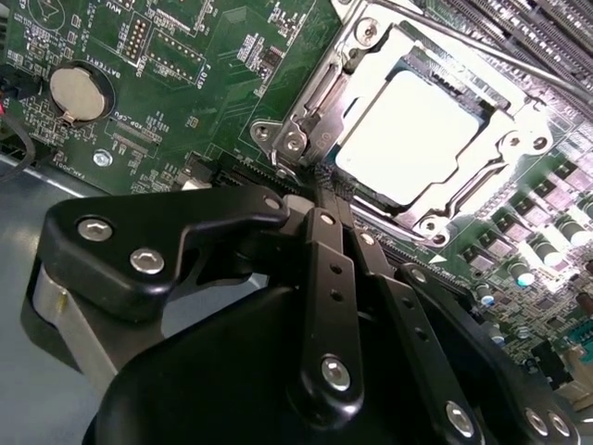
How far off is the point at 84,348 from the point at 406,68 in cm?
12.3

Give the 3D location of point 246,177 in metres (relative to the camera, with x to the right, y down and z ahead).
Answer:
(-0.020, -0.018, 0.152)

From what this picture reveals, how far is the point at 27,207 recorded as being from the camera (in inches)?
6.05

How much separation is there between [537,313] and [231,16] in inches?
8.02

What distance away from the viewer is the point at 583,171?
14.5 cm

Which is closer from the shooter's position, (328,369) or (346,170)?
(328,369)

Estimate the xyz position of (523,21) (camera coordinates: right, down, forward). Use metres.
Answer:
(0.075, -0.065, 0.119)

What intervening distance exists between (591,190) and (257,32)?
5.87 inches

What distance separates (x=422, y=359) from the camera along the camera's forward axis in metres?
0.074

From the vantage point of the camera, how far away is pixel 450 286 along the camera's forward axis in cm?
17.9

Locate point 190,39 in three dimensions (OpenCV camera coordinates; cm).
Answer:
(-3.7, -6.4, 12.9)

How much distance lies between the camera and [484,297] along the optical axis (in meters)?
0.178

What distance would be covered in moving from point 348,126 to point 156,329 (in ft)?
0.319

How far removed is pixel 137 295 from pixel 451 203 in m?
0.131

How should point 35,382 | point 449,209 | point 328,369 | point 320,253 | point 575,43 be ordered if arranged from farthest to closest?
1. point 35,382
2. point 449,209
3. point 575,43
4. point 320,253
5. point 328,369

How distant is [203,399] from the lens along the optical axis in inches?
2.29

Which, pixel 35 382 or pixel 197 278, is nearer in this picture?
pixel 197 278

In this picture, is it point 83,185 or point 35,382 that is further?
point 35,382

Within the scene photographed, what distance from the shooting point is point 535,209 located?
151 millimetres

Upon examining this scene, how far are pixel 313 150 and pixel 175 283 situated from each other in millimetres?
85

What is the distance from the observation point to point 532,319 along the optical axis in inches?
7.67

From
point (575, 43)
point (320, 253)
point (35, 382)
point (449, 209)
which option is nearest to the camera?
point (320, 253)

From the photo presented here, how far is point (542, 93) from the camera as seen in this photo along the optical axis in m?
0.132
